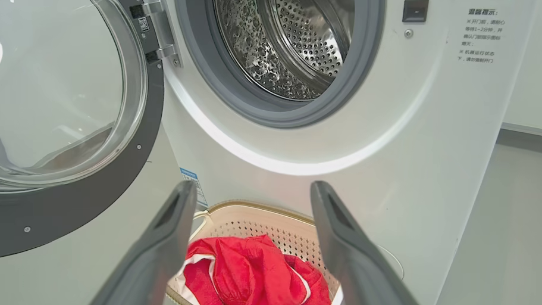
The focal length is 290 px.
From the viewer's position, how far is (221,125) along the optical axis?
61.0 cm

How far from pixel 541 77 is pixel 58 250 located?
1.442m

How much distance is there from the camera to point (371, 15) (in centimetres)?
37.4

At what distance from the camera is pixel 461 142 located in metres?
0.366

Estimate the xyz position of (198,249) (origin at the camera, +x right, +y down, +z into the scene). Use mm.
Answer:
(-148, 197, 565)

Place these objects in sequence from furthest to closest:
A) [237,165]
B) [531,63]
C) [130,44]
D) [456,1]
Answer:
[531,63] > [237,165] > [130,44] > [456,1]

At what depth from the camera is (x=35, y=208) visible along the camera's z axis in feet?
1.208

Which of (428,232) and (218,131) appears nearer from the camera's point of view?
(428,232)

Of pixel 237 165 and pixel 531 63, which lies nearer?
pixel 237 165

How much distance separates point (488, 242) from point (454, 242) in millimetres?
342

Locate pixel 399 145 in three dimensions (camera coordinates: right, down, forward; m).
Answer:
(0.169, -0.008, 0.408)

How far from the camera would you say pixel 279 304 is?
481 millimetres

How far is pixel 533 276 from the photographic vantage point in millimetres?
592

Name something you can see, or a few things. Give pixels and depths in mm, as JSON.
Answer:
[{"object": "washing machine", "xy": [432, 145], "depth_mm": 385}]

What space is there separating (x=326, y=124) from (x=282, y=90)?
0.367ft

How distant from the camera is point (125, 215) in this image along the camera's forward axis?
34.32 inches

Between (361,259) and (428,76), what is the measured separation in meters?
0.337

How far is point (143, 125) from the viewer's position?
0.470 m
